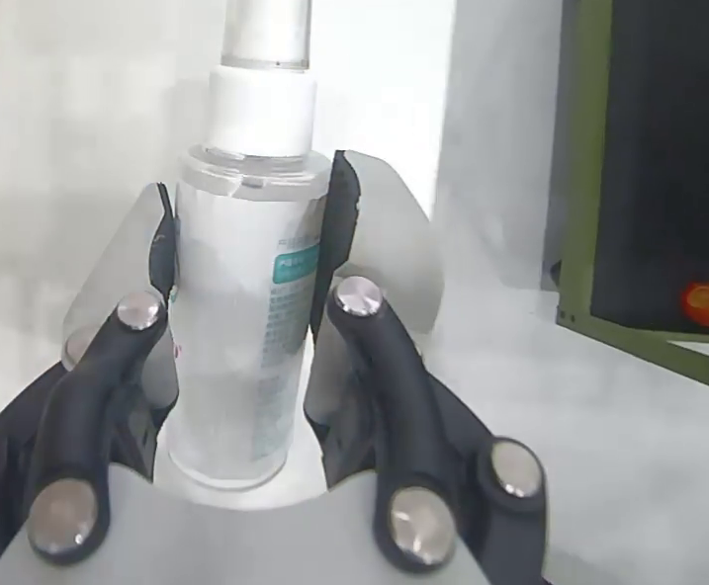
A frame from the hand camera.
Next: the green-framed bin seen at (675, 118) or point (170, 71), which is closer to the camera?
point (170, 71)
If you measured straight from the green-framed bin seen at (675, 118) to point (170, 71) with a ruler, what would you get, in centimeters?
81 cm
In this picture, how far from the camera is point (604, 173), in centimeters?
75 cm
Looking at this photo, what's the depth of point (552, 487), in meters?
0.93 m
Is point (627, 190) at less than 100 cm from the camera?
yes
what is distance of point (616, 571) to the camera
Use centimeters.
97 cm
